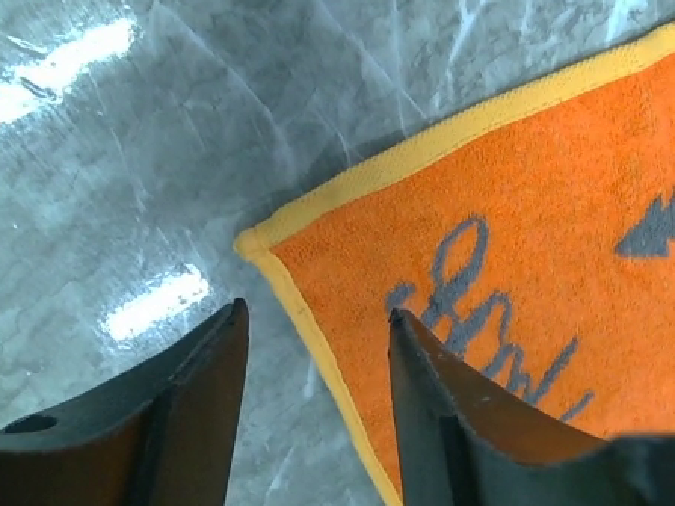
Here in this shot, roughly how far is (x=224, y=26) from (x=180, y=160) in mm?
41

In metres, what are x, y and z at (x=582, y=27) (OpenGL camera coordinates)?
(0.080, 0.073, -0.191)

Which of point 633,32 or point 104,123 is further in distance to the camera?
point 633,32

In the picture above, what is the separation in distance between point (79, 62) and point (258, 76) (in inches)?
1.93

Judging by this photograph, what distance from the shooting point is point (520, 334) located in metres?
0.23

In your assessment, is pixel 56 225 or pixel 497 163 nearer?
pixel 56 225

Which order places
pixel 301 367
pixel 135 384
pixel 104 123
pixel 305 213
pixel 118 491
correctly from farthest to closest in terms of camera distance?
pixel 301 367 → pixel 305 213 → pixel 104 123 → pixel 135 384 → pixel 118 491

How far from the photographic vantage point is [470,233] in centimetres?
20.7

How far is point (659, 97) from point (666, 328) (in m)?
0.10

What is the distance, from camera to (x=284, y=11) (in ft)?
0.55

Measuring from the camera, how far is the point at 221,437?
120 millimetres

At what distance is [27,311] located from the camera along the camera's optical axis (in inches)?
7.19

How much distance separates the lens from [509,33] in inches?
7.31

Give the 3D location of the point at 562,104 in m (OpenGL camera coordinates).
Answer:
(0.075, 0.050, -0.197)

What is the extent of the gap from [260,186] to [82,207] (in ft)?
0.17

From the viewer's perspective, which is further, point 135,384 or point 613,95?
point 613,95

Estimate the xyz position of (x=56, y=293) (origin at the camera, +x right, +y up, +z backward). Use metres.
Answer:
(-0.087, -0.013, -0.182)

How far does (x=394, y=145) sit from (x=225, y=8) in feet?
0.21

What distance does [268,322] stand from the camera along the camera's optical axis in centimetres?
20.4

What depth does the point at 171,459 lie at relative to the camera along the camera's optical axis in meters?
0.09

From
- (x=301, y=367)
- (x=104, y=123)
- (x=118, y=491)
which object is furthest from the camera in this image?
(x=301, y=367)

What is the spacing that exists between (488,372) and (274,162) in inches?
4.70

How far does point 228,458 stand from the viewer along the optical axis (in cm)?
12.9
